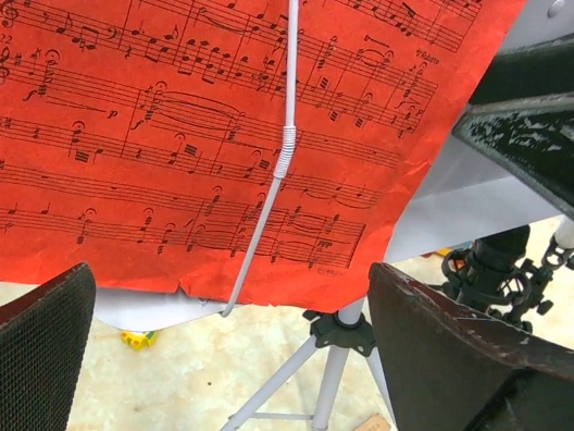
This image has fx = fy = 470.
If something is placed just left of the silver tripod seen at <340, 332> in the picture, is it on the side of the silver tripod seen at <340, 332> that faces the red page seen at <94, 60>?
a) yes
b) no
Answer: a)
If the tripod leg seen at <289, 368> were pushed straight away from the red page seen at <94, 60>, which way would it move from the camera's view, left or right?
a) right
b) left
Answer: a)
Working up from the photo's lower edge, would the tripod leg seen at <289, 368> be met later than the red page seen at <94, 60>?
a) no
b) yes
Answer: a)
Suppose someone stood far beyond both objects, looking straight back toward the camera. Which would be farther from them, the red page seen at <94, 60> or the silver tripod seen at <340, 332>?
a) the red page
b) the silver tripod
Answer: a)
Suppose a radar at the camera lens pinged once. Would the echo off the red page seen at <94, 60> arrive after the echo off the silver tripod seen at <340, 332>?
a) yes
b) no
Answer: b)
